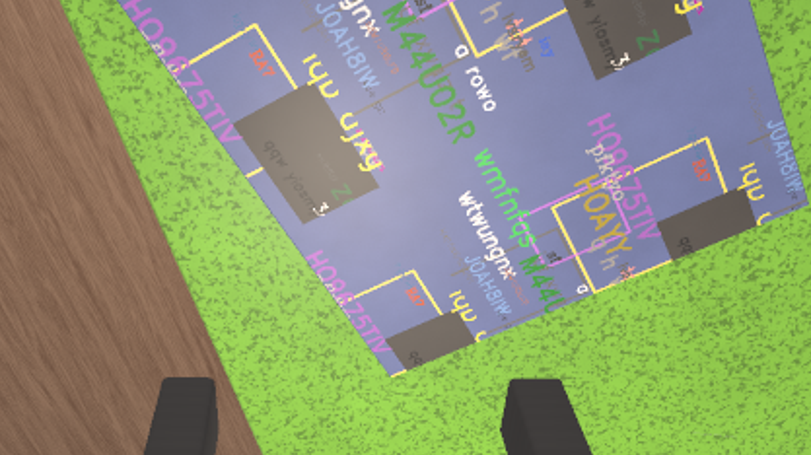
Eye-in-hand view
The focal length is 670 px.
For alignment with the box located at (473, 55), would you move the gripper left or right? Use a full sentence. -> For alignment with the box located at (473, 55), the direction of travel is right.
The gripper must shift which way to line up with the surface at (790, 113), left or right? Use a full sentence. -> To reach the surface at (790, 113), the hand has to go right.
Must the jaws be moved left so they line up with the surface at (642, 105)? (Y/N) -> N
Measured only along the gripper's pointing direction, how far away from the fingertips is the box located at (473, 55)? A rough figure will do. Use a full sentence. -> For the fingertips to be even with the box located at (473, 55), the arm must advance 17 centimetres.
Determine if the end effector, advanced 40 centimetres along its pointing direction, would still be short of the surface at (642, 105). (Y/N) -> N
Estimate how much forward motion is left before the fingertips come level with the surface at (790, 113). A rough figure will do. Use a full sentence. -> The gripper's remaining advance to be level with the surface at (790, 113) is 19 centimetres.
